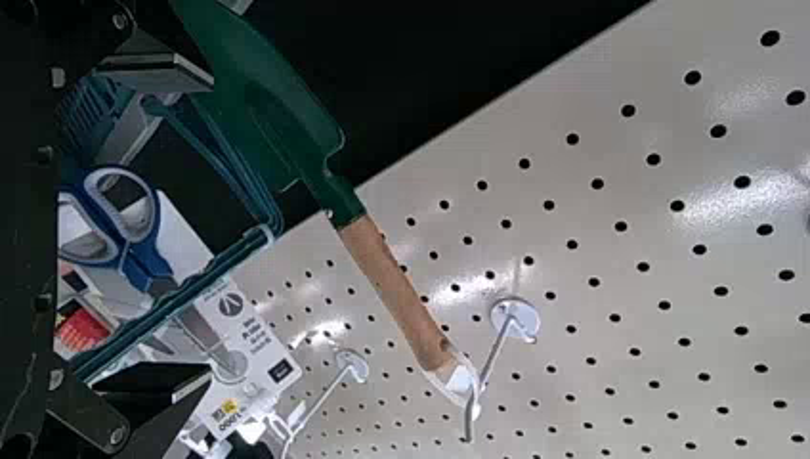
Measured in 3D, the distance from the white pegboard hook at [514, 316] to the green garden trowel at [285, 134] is 19.3 centimetres.
